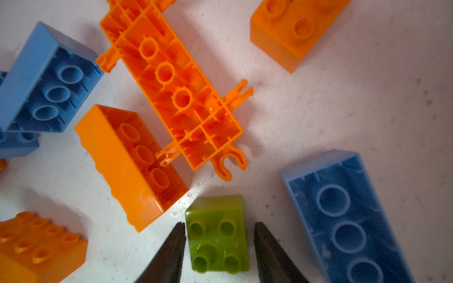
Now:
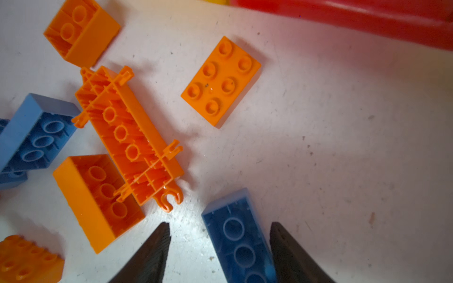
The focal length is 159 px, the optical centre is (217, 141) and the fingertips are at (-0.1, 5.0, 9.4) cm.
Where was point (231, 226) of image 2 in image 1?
[326, 198]
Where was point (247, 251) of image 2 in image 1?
[352, 231]
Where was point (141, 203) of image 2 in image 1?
[195, 167]
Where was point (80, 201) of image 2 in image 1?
[113, 163]
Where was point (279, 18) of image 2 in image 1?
out of view
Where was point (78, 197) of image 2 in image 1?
[110, 157]
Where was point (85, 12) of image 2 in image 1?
out of view
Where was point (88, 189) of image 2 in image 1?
[124, 147]
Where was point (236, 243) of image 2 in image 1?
[336, 220]
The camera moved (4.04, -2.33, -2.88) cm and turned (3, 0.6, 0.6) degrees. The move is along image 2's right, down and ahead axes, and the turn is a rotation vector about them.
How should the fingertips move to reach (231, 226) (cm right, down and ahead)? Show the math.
Same point in image 1: (326, 198)
Lens distortion: small
Corrected for the turn = (326, 198) rotated by (-3, -0.6, -0.6) degrees = (326, 206)
Disparity in x = 326 − 231 = 95 px
Pixels from centre = 326 − 217 = 109 px
Depth = (focal length × move right − pixels from centre × move ahead) / disparity = (159 × 4.04 − 109 × (-2.88)) / 95 = (642.36 − (-313.92)) / 95 = 956.28 / 95 = 10.1 cm
Right of the camera ≈ 0.9 cm
Down from the camera ≈ 5.1 cm
Offset = (right, down, depth) − fingertips = (0.9, 5.1, 10.1) − (-0.1, 5.0, 9.4) = (1.0, 0.1, 0.7) cm
If I closed now, would that point be between the fingertips? maybe
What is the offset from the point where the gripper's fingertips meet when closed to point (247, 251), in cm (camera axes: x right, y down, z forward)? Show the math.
Same point in image 1: (352, 231)
Lens distortion: small
Corrected for the turn = (352, 231) rotated by (-3, -0.6, -0.6) degrees = (354, 240)
Disparity in x = 354 − 247 = 107 px
Pixels from centre = 354 − 217 = 137 px
Depth = (focal length × move right − pixels from centre × move ahead) / disparity = (159 × 4.04 − 137 × (-2.88)) / 107 = (642.36 − (-394.56)) / 107 = 1036.92 / 107 = 9.7 cm
Right of the camera ≈ 1.8 cm
Down from the camera ≈ 6.3 cm
Offset = (right, down, depth) − fingertips = (1.8, 6.3, 9.7) − (-0.1, 5.0, 9.4) = (1.9, 1.3, 0.3) cm
If I closed now, would that point be between the fingertips? maybe
